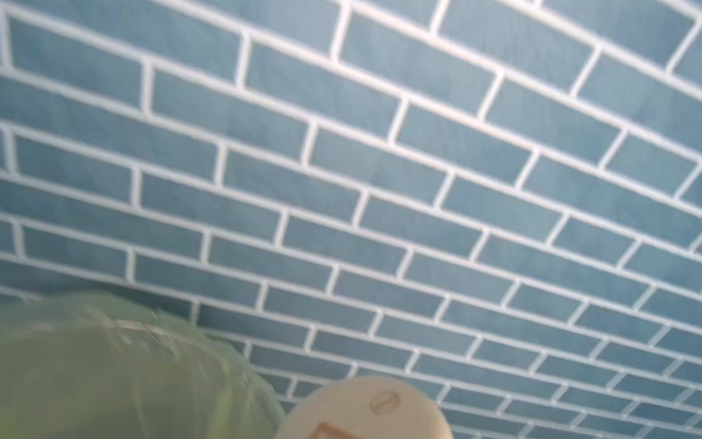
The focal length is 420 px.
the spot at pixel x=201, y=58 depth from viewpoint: 12 inches
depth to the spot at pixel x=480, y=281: 17 inches
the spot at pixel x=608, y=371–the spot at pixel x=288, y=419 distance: 23 inches
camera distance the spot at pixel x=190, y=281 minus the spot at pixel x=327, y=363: -3 inches
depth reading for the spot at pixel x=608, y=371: 20 inches
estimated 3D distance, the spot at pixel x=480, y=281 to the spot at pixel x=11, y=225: 17 inches
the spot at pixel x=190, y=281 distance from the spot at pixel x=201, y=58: 8 inches
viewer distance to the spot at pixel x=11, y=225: 15 inches
